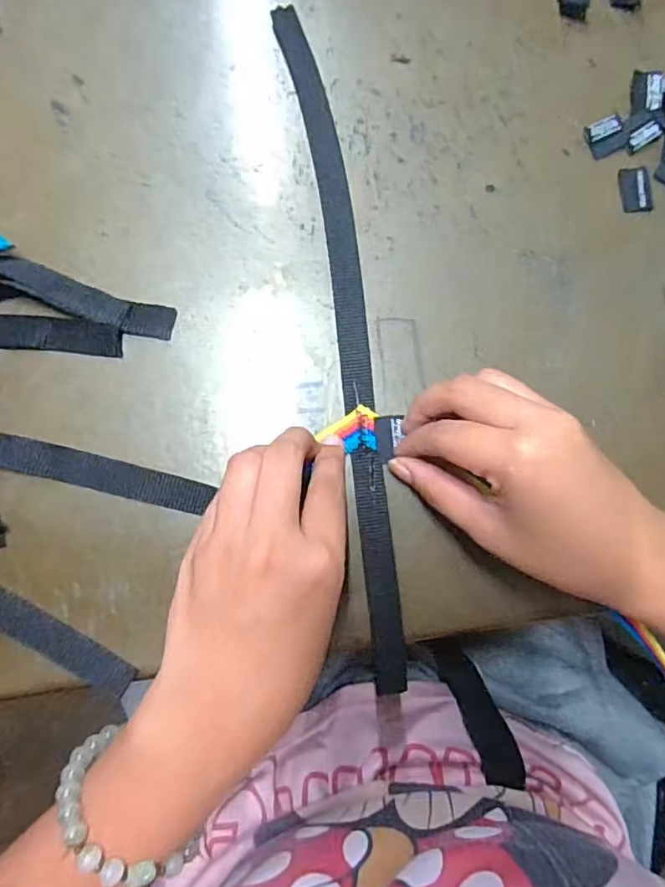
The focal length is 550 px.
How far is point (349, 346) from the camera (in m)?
0.291
